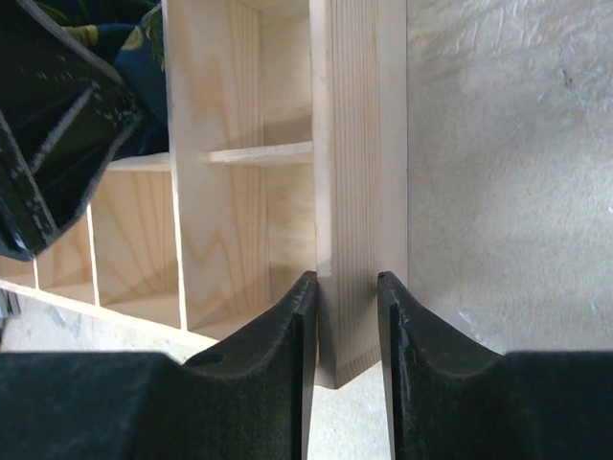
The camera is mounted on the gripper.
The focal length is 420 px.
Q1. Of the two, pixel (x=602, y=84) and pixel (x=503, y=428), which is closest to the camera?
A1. Pixel (x=503, y=428).

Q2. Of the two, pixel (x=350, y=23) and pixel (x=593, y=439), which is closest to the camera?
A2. Pixel (x=593, y=439).

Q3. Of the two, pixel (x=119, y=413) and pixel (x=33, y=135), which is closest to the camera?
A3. Pixel (x=119, y=413).

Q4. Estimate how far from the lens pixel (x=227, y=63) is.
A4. 193 millimeters.

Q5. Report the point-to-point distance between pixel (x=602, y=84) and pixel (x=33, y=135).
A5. 174 millimeters.

